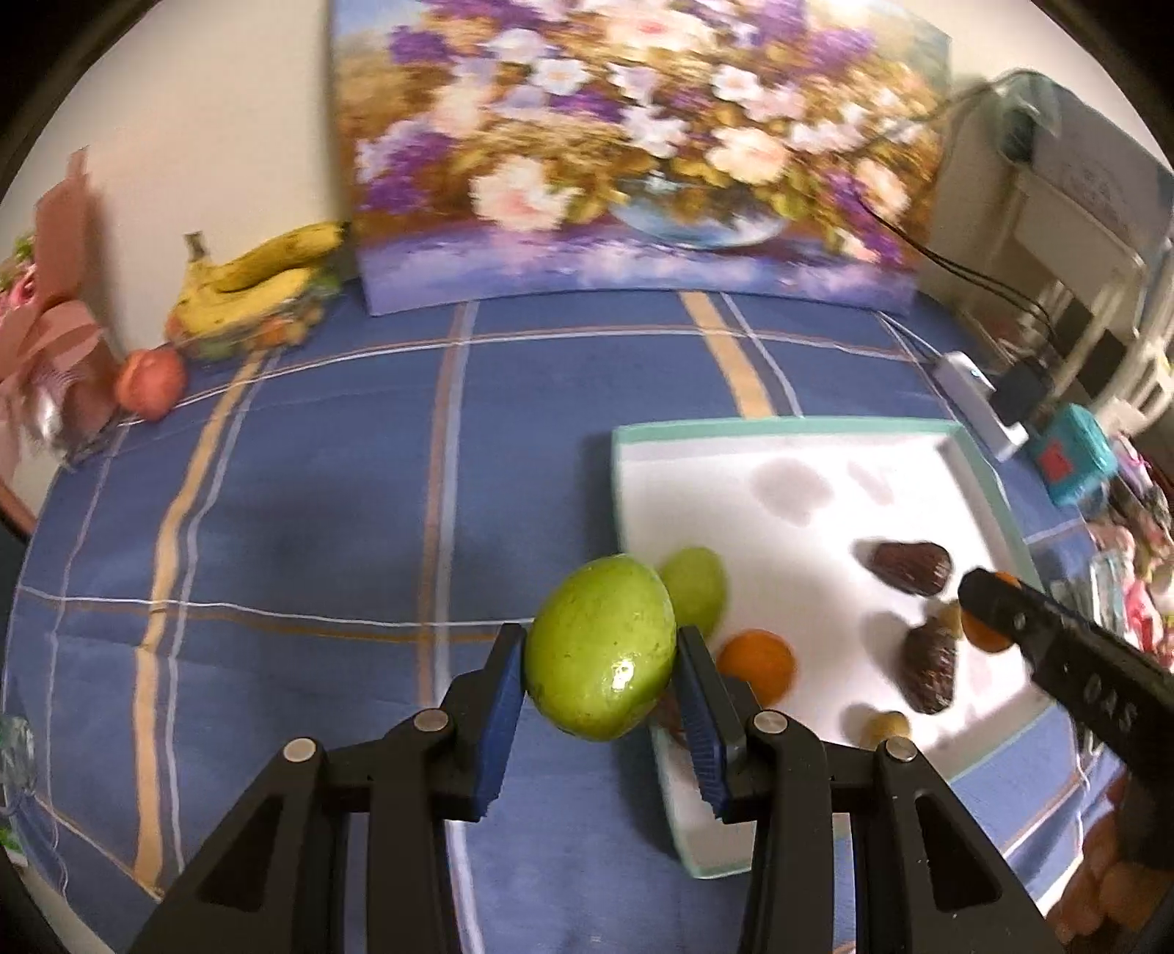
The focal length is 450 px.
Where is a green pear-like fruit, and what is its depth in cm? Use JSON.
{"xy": [601, 643], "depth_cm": 10.1}
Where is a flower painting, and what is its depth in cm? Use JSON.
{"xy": [519, 147], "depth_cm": 26.8}
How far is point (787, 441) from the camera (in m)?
0.275
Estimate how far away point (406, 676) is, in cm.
20.8
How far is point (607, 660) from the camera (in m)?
0.099
